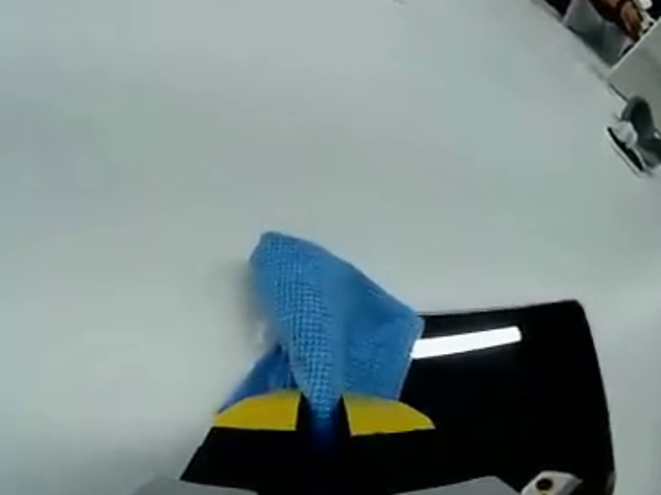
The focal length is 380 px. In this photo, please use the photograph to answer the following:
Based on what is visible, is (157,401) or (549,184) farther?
(549,184)

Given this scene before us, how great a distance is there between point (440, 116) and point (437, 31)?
17.1 centimetres

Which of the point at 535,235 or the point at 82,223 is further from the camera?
the point at 535,235

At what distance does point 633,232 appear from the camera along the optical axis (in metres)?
0.37

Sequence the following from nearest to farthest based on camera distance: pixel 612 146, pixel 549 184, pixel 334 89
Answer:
pixel 334 89 < pixel 549 184 < pixel 612 146

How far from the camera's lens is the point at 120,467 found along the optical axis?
0.10 metres

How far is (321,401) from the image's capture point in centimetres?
10.7

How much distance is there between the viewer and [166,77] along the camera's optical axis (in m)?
0.18

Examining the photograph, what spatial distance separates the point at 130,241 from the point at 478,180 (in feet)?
0.73

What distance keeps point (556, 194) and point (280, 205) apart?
0.857 feet

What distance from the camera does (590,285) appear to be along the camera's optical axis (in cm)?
26.3

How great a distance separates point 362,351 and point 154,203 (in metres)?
0.11

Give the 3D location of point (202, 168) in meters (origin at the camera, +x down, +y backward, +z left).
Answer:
(-0.037, -0.169, 0.061)

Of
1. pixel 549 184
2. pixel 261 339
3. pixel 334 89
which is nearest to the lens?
pixel 261 339

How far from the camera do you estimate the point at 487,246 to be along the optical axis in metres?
0.22

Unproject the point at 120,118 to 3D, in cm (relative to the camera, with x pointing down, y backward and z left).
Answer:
(-6.5, -16.2, 10.6)

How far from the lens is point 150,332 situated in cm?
12.9

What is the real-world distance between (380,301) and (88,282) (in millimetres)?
116

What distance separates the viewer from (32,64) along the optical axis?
0.500 feet

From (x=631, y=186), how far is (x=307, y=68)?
1.743ft

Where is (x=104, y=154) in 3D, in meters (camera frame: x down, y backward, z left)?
(-0.044, -0.151, 0.106)

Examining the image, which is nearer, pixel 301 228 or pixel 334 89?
pixel 301 228

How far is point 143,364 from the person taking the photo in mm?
122
